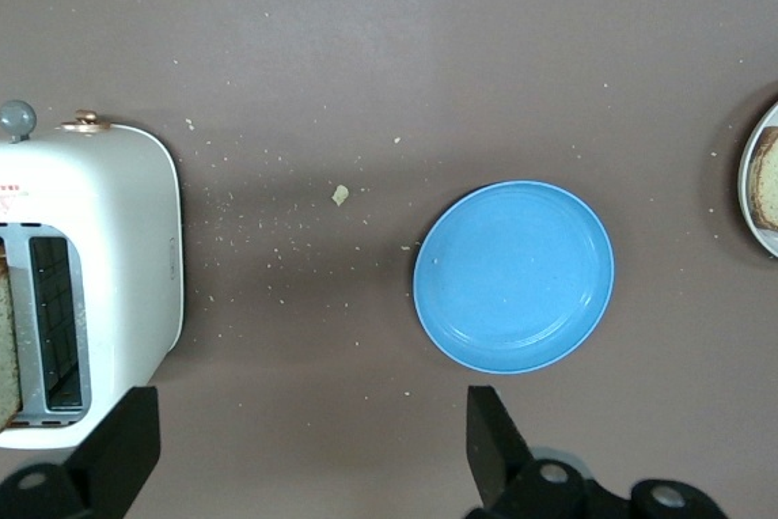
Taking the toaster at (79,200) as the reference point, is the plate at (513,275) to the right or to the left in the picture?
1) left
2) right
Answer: 2
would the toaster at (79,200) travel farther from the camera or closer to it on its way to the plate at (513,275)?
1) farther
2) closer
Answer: 1
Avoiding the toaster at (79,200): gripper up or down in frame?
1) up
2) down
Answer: 2
